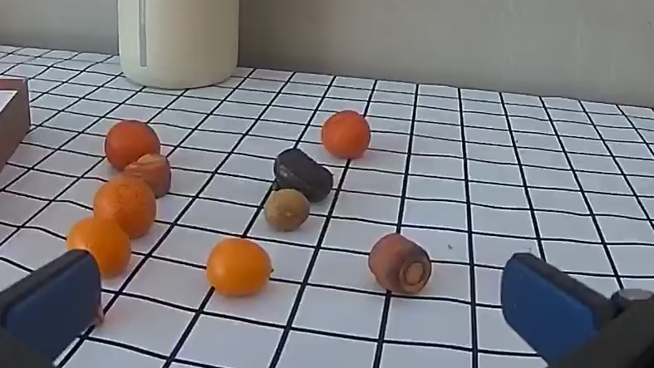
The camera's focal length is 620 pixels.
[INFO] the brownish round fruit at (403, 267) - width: 3.5 cm
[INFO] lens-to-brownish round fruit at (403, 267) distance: 31.9 cm
